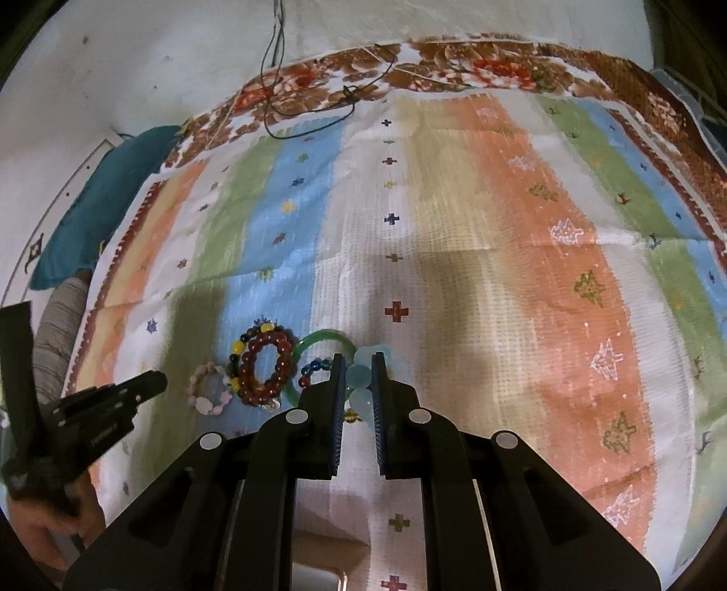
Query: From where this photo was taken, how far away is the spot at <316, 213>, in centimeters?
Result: 32.6 cm
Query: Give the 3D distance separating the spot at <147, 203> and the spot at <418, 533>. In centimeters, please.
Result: 84.7 cm
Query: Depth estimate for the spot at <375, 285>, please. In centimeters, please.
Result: 25.1 cm
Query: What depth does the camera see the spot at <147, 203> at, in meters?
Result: 0.552 m
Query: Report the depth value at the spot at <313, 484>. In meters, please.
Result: 0.180 m
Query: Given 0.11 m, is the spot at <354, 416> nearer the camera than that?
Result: no
